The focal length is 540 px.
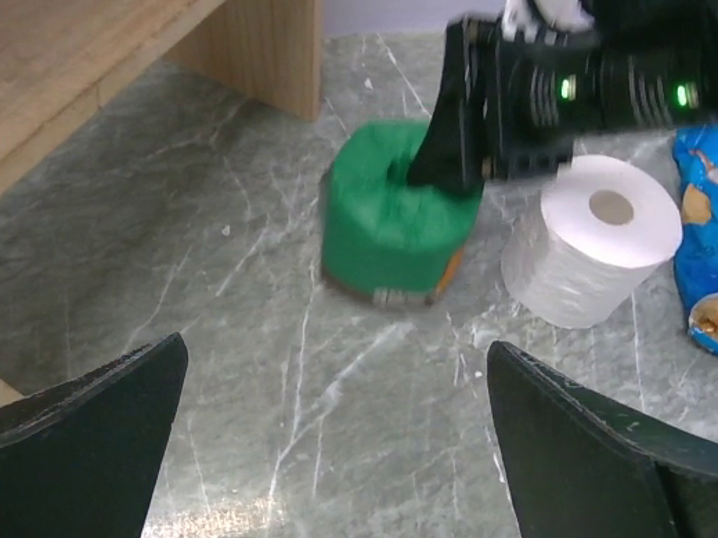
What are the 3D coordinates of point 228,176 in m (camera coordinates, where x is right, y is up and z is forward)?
(-0.128, 0.091, 0.536)

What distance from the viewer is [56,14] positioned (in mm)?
311

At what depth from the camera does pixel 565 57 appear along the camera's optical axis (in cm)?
29.2

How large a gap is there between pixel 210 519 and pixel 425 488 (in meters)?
0.155

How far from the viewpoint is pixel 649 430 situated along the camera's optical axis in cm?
8.6

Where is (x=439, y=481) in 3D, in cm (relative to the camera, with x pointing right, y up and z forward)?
(6.0, -15.9, 39.9)

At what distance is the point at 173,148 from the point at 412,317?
29.6 centimetres

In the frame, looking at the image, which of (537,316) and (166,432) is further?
(537,316)

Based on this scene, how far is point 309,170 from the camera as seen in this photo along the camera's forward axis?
1.801 feet

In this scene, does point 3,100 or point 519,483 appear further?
point 3,100

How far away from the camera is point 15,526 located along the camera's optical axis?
7.6 centimetres

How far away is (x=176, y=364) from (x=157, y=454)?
0.024 metres

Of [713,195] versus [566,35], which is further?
[713,195]

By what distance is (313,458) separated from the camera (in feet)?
1.313

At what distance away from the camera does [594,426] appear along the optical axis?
0.286 ft

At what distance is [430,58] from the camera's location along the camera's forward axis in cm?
66.0

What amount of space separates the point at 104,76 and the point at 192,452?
261 millimetres
